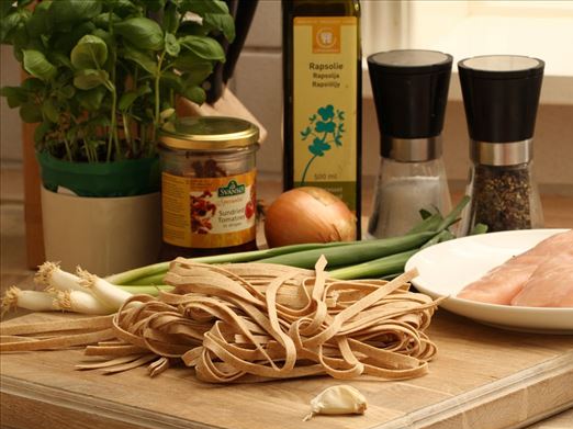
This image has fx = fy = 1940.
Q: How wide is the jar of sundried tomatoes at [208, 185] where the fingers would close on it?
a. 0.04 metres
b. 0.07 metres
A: b.
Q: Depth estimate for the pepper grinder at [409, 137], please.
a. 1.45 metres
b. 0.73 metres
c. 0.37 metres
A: a.
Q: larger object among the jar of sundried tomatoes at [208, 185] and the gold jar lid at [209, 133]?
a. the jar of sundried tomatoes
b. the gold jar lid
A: a.
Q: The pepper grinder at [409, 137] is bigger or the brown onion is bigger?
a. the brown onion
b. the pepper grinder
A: b.
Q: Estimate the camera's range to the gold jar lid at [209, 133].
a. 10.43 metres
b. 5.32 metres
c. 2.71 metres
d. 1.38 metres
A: d.
